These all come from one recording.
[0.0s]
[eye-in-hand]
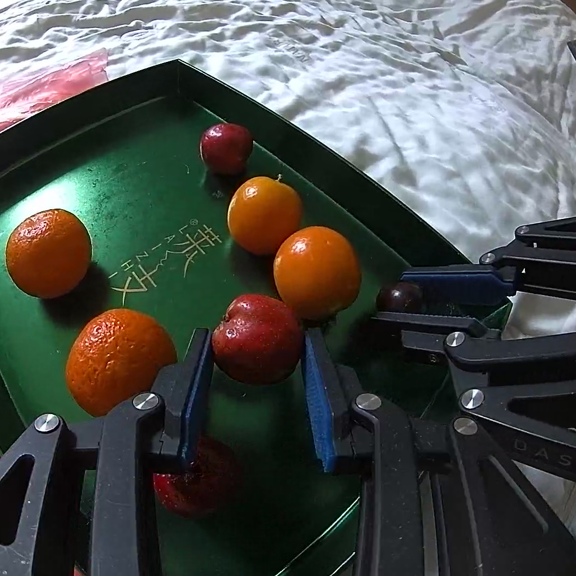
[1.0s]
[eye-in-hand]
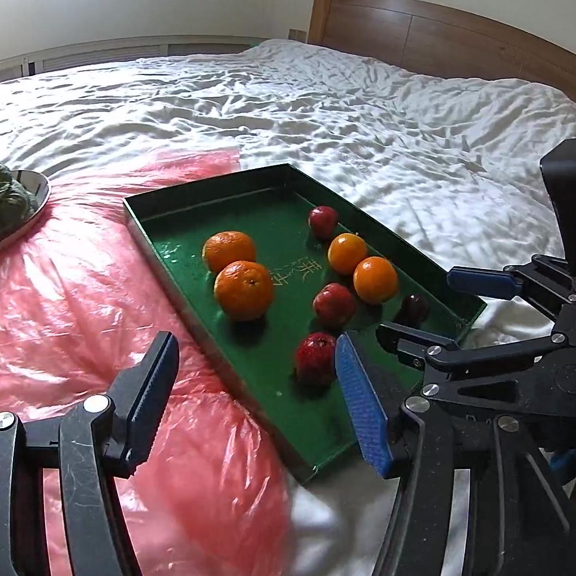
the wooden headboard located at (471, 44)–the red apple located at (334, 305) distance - 1.349 m
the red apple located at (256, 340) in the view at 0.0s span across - 0.031 m
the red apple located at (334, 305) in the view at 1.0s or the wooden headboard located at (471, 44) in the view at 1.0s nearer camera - the red apple
